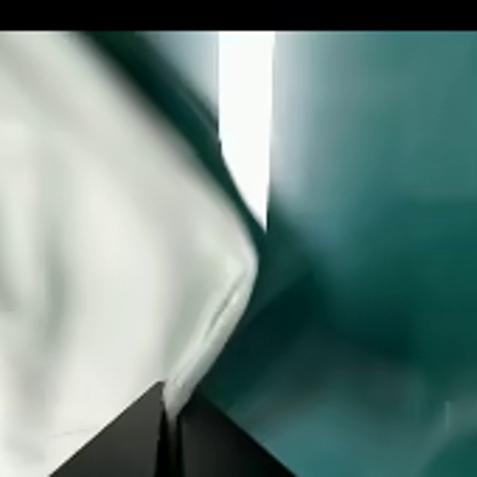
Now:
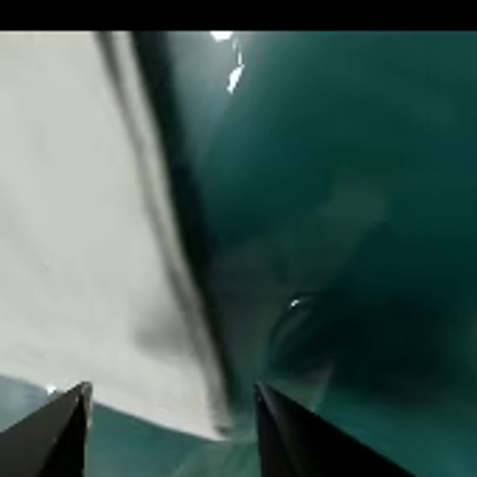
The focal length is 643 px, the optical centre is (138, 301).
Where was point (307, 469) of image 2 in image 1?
on the gripper
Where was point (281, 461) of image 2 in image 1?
on the gripper
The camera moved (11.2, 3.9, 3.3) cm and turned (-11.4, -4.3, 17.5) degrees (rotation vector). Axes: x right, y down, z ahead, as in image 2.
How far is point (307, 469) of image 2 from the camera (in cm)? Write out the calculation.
Match in image 1: it moves with the camera, so can't triangulate
Depth ≈ 12.1 cm
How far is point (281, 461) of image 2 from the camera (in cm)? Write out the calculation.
Match in image 1: it moves with the camera, so can't triangulate
Depth ≈ 13.8 cm
